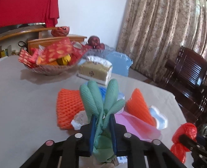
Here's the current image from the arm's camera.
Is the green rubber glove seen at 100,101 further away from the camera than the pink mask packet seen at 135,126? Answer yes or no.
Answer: no
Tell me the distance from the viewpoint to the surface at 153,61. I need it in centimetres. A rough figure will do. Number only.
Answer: 180
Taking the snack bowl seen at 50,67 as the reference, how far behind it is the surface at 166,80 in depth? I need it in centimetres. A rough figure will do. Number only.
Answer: 78
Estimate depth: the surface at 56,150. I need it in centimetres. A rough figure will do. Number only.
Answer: 6
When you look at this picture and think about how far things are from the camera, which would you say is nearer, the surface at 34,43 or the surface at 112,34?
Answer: surface at 34,43
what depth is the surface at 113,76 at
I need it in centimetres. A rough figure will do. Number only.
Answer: 44
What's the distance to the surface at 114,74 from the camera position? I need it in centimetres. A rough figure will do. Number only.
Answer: 47
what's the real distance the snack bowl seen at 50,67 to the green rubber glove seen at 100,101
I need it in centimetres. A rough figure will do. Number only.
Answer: 24
